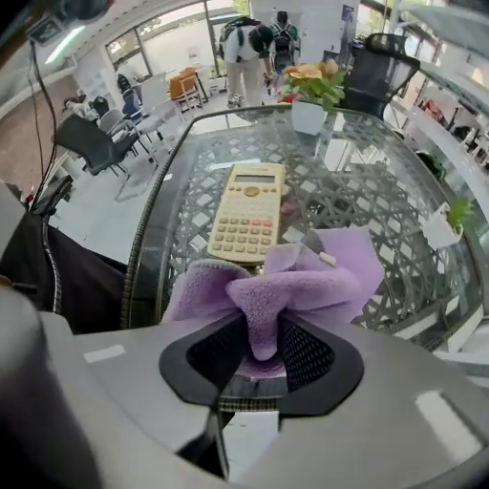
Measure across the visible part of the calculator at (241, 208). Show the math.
Actual span ≈ 7.4 cm
Endpoints: (220, 203), (280, 219)
Apparent span = √((280 - 220)² + (219 - 203)²) = 62 px
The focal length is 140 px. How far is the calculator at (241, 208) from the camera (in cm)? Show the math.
Depth = focal length × actual span / apparent span = 140 × 7.4 / 62 = 16.7 cm
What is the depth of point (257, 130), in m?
0.300
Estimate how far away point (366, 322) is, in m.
0.128
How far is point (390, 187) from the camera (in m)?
0.209
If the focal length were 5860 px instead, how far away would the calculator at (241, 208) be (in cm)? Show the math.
Depth = focal length × actual span / apparent span = 5860 × 7.4 / 62 = 699.4 cm
